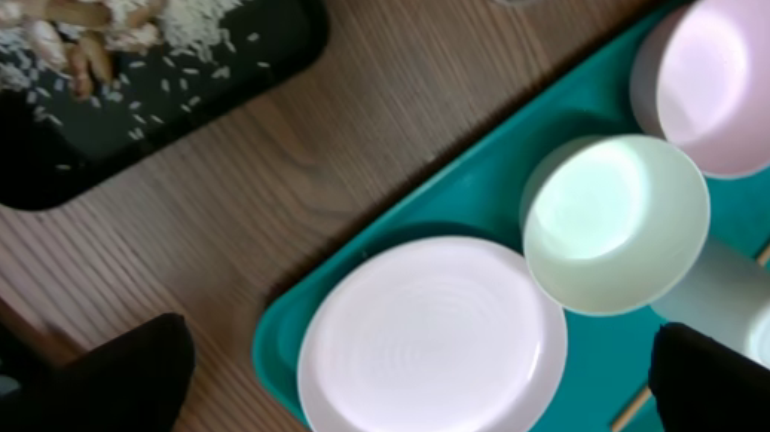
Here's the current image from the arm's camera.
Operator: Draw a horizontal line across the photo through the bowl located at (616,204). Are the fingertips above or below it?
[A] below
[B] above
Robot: A
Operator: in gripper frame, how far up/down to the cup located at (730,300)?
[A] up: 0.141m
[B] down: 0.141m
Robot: B
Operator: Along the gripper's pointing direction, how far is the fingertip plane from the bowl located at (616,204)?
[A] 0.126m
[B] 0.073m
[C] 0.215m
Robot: C
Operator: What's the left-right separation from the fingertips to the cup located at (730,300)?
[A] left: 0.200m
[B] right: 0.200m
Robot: B
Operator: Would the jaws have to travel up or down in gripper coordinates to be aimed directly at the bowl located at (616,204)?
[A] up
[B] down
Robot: B
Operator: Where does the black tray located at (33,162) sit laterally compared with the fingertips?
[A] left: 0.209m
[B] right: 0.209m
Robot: A
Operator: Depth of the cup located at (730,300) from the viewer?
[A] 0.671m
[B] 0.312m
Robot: B
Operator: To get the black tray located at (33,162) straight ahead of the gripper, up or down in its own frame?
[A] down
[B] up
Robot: A
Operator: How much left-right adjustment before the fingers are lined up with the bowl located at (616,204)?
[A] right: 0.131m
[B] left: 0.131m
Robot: A
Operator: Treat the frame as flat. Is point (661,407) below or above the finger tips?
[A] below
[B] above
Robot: A
